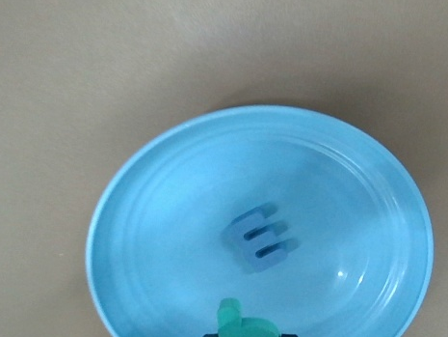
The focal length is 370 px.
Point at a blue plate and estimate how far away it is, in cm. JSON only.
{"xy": [341, 280], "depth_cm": 24.1}
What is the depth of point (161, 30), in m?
0.182
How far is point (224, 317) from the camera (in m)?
0.148
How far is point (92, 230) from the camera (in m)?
0.192
